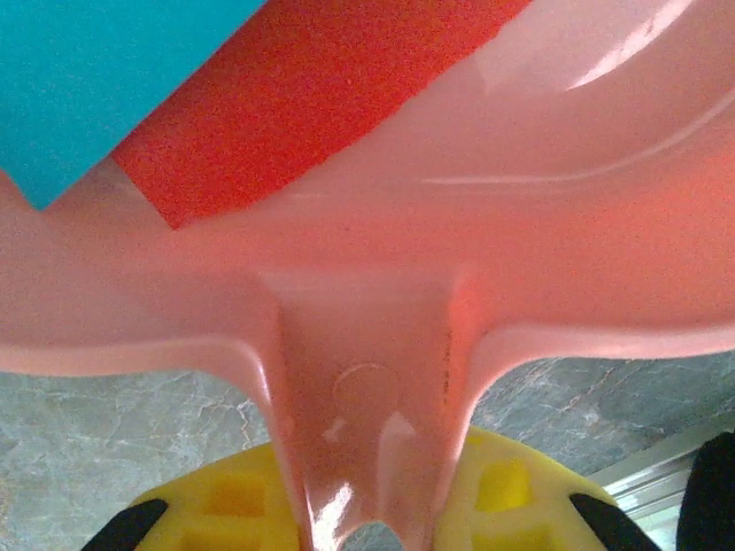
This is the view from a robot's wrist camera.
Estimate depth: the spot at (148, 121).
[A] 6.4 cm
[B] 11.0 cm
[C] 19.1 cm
A
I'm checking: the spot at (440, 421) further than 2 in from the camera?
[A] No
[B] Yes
B
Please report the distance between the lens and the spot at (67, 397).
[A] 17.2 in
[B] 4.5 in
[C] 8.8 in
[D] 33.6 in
B
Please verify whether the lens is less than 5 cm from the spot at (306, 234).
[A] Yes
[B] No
B
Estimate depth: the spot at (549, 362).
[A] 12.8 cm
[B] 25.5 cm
A
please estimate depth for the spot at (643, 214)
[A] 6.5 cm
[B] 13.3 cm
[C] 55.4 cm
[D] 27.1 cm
A
